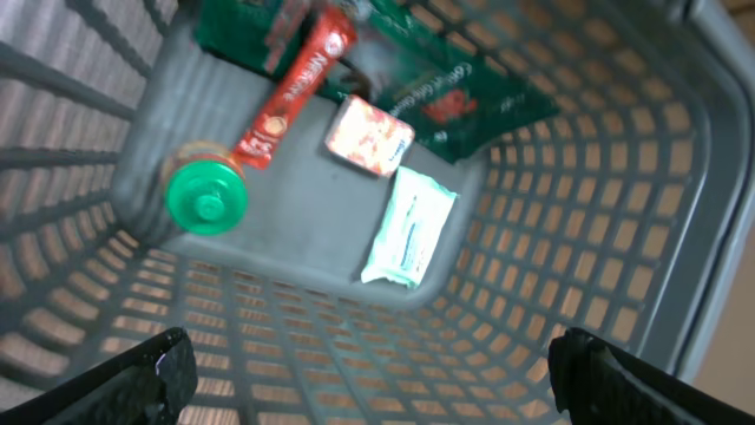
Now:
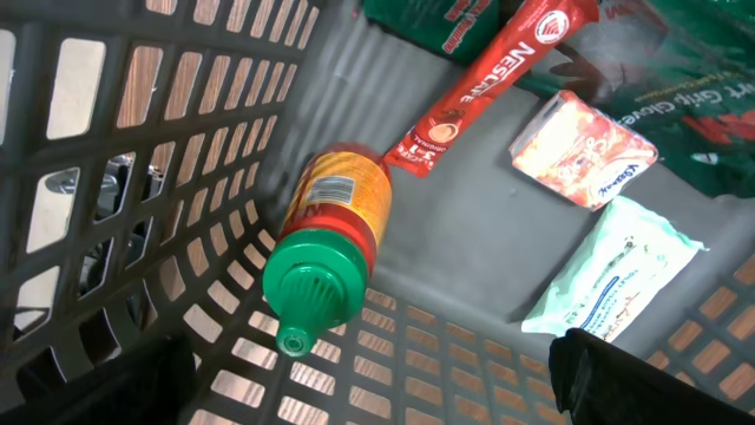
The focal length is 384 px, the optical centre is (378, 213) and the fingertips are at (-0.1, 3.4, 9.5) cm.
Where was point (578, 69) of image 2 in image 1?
[356, 76]
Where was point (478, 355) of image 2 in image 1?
[338, 313]
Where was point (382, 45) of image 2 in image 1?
[216, 68]
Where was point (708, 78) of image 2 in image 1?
[422, 76]
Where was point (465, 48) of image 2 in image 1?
[278, 66]
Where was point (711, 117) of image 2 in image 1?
[432, 103]
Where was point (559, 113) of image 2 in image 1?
[351, 107]
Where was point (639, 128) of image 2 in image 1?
[400, 117]
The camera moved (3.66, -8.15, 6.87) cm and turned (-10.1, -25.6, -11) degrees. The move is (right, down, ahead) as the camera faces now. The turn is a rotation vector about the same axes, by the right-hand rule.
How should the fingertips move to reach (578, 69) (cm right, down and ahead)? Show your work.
In image 1: (356, 76)
Lens distortion: small
Corrected for the turn = (356, 76) rotated by (10.1, 25.6, 11) degrees = (582, -10)
Shift in y = -10 - 69 = -79 px
Pixels from centre = -10 - 213 = -223 px
Depth = (focal length * move down - pixels from centre * move ahead) / shift = (384 * (-8.15) - (-223) * 6.87) / (-79) = (-3129.6 - (-1532.01)) / (-79) = -1597.59 / (-79) = 20.2 cm
Right of the camera: about 10.6 cm
Down from the camera: about -7.7 cm
Offset = (right, down, depth) - fingertips = (10.6, -7.7, 20.2) - (-0.1, 3.4, 9.5) = (10.7, -11.1, 10.7) cm
Between the fingers? no
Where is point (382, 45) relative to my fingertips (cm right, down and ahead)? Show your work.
In image 1: (216, 68)
Lens distortion: small
Corrected for the turn = (216, 68) rotated by (10.1, 25.6, 11) degrees = (427, -16)
Shift in y = -16 - 45 = -61 px
Pixels from centre = -16 - 213 = -229 px
Depth = (focal length * move down - pixels from centre * move ahead) / shift = (384 * (-8.15) - (-229) * 6.87) / (-61) = (-3129.6 - (-1573.23)) / (-61) = -1556.37 / (-61) = 25.5 cm
Right of the camera = (x - centre x) * depth / focal length = (382 - 378) * 25.5 / 384 = 0.3 cm
Down from the camera = (y - centre y) * depth / focal length = (45 - 213) * 25.5 / 384 = -11.2 cm
Offset = (right, down, depth) - fingertips = (0.3, -11.2, 25.5) - (-0.1, 3.4, 9.5) = (0.4, -14.6, 16.0) cm
Between the fingers? no
